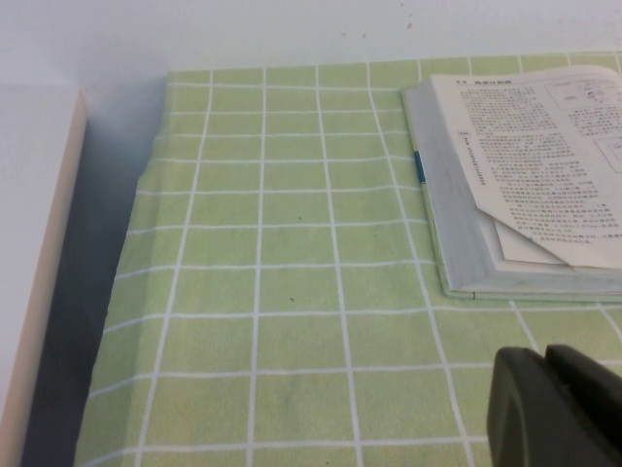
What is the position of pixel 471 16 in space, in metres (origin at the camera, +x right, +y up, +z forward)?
(0.157, 0.217, 0.566)

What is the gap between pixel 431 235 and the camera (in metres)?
0.387

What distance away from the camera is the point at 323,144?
0.482 meters

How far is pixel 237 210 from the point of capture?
41.5 centimetres

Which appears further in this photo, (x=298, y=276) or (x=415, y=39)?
(x=415, y=39)

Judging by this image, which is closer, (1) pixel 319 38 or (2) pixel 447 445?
(2) pixel 447 445

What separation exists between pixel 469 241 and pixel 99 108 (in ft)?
1.305

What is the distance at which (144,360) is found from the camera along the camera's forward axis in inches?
12.42

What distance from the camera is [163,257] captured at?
0.378 meters

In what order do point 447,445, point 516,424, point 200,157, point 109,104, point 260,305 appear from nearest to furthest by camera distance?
point 516,424 → point 447,445 → point 260,305 → point 200,157 → point 109,104

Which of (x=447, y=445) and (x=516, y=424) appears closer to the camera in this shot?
(x=516, y=424)

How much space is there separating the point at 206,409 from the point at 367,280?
0.124 m

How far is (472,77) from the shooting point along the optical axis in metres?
0.539

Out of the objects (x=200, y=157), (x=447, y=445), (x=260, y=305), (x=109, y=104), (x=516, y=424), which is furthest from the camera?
(x=109, y=104)

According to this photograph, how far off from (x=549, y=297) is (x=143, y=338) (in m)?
0.231

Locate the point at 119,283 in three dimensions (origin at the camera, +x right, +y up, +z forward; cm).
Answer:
(-11.7, -2.6, 36.6)

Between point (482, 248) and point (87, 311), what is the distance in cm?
54.3

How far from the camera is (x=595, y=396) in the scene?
9.0 centimetres

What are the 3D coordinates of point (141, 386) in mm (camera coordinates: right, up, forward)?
(-85, -74, 302)

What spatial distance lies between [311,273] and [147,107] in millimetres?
315

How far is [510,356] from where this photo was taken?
4.13 inches

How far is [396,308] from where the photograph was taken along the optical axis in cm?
34.0

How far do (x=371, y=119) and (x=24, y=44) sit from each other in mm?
319
